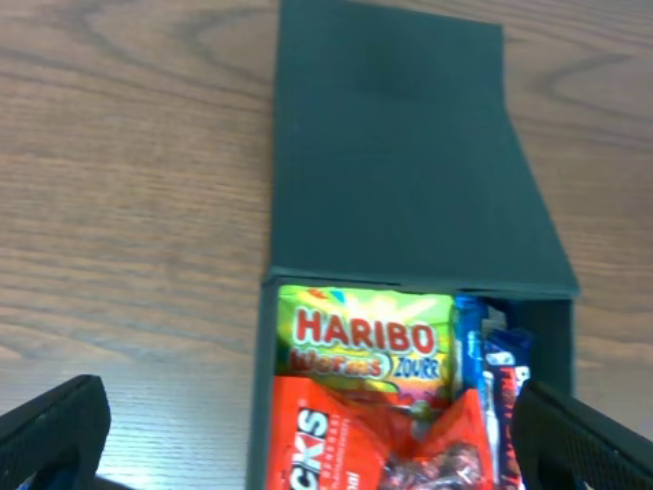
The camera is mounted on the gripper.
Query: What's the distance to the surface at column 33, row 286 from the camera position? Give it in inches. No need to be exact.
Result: 12 inches
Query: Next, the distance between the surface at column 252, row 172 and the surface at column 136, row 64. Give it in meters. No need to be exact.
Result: 0.12 meters
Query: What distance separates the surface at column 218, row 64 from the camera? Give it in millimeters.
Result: 344 millimeters
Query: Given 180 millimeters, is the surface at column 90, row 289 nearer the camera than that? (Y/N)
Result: N
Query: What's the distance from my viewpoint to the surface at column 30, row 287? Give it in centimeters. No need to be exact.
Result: 30 centimeters
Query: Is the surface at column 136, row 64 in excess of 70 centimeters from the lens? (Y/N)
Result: N
